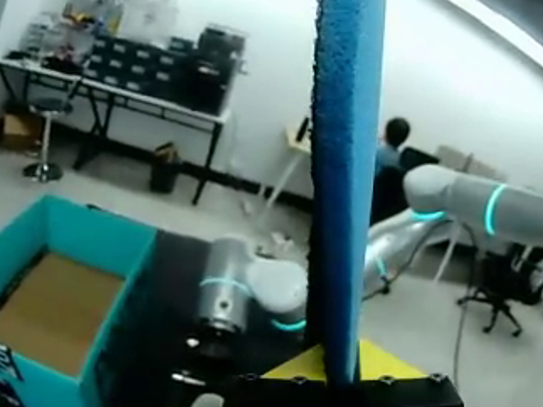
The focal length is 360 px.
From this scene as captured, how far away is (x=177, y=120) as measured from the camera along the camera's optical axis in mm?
3194

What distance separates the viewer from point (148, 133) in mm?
3244

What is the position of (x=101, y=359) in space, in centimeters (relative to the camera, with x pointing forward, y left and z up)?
(44.3, 25.9, -21.9)

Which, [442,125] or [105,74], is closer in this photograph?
[105,74]

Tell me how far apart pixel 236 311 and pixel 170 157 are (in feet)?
7.734

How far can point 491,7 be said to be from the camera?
228.0cm

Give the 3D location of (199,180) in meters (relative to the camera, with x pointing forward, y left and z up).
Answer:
(3.326, 0.691, 0.212)

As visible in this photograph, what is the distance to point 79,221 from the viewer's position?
705 mm

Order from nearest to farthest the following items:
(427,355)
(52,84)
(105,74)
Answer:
(427,355), (105,74), (52,84)

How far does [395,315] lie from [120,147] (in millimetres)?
2904

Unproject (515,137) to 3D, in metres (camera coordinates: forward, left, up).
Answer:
(3.186, -2.638, 0.761)

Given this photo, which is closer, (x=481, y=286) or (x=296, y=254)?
(x=296, y=254)

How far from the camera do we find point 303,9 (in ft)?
9.053

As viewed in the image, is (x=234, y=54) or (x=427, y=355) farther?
(x=234, y=54)

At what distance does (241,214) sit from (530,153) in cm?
327.0

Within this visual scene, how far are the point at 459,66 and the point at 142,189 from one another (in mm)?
3136

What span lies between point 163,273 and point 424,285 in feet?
8.702

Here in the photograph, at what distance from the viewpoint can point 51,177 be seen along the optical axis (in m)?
2.478

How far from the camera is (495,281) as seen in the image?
2882 mm

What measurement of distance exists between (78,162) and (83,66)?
2.676 feet

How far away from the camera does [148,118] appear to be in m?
3.183

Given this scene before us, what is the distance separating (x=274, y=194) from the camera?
2.947 meters

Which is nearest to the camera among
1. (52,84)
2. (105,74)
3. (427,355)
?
(427,355)
